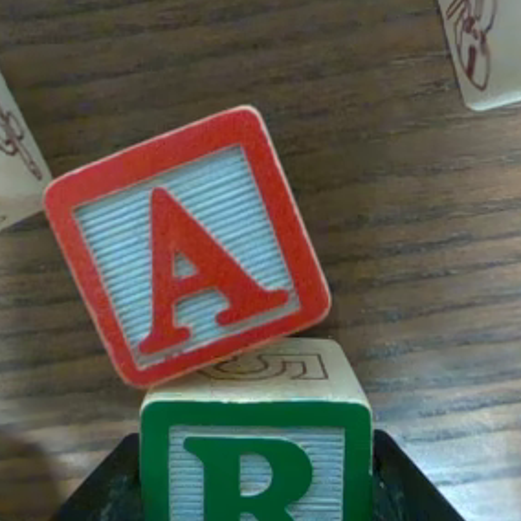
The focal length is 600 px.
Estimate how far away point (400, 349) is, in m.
0.108
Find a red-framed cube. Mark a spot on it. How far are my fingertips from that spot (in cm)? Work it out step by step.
Where the fingertips would meet: pixel (239, 468), depth ~ 9.5 cm
Red-framed cube: pixel (173, 217), depth ~ 7.4 cm
Forward = object depth - fingertip depth = 7.4 - 9.5 = -2.1 cm
Right of the fingertips ~ -0.8 cm
Down from the fingertips ~ -3.9 cm
Straight-line distance = sqrt(forward**2 + right**2 + down**2) = sqrt((-2.1)**2 + (-0.8)**2 + (-3.9)**2) = 4.5 cm
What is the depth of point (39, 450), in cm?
11.1
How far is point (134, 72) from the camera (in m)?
0.101
